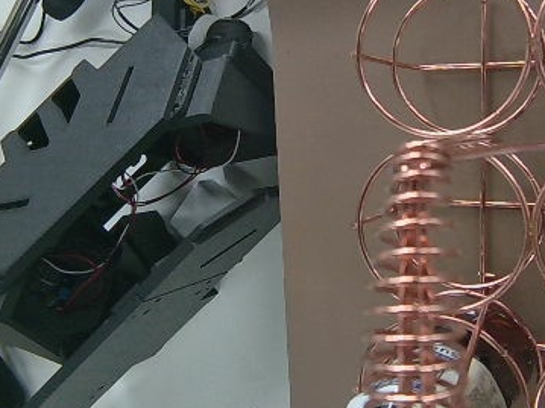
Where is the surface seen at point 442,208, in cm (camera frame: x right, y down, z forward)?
(10.9, 0.3, 44.8)

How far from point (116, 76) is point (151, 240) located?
0.509ft

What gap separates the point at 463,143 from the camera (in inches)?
16.95

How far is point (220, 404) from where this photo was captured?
0.658 metres

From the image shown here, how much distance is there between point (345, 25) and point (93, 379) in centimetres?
35.3

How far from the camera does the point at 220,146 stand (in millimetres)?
576

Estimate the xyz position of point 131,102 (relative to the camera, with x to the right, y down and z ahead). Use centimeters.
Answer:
(-10.1, -7.3, 51.5)

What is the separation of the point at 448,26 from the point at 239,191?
0.843 ft

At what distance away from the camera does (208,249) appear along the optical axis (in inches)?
20.02

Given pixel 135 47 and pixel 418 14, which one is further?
pixel 135 47

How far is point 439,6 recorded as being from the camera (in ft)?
1.437

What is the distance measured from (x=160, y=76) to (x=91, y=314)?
0.206 m

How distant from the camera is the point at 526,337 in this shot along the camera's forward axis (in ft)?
1.377

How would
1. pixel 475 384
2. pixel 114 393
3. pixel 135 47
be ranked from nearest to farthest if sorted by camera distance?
1. pixel 475 384
2. pixel 135 47
3. pixel 114 393

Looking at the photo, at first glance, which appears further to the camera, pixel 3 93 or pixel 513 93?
pixel 3 93

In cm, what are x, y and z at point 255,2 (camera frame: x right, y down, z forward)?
(-1.5, -17.6, 61.0)

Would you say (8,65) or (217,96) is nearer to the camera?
(217,96)

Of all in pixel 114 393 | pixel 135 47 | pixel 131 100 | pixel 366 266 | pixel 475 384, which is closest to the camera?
pixel 475 384

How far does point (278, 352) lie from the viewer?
0.625 metres

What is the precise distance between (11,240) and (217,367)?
0.231 metres

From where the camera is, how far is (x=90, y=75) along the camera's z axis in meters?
0.570

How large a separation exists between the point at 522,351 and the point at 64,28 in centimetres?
52.8

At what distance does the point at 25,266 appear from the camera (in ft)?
1.650
